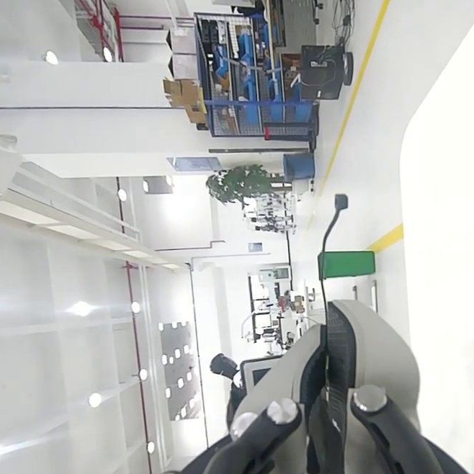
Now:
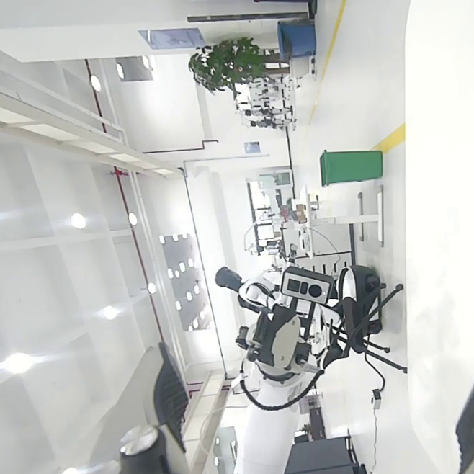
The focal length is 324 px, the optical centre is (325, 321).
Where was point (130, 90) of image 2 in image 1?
[151, 200]
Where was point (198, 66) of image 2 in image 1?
[214, 184]
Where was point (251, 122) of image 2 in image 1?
[256, 227]
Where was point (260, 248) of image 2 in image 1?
[256, 335]
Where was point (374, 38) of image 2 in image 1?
[364, 166]
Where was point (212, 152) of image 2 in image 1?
[219, 250]
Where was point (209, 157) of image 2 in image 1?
[216, 254]
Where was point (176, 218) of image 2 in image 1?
[177, 307]
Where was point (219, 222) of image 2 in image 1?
[218, 311]
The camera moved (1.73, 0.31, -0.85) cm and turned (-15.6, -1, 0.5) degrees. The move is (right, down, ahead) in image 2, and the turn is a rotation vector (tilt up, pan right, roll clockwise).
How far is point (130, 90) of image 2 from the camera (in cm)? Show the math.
Same point in image 1: (151, 200)
Lens distortion: small
Without the rotation = (151, 200) rotated by (15.6, 1, -0.5) degrees = (130, 89)
Shift in y = 89 − 90 = -1 px, too small to triangulate
Estimated depth ≈ 617.9 cm
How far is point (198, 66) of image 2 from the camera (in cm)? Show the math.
Same point in image 1: (214, 184)
Lens distortion: small
Without the rotation = (214, 184) rotated by (15.6, 1, -0.5) degrees = (200, 66)
Shift in x = 200 − 198 = 2 px, too small to triangulate
Estimated depth ≈ 447.5 cm
